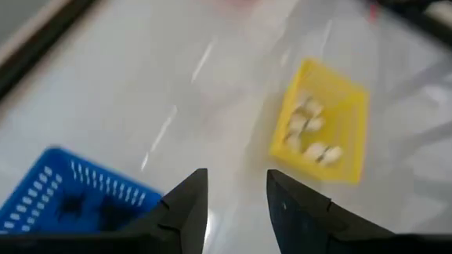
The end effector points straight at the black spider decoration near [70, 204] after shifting 15 cm left and 9 cm down.
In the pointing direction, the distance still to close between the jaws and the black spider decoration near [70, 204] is 12 cm.
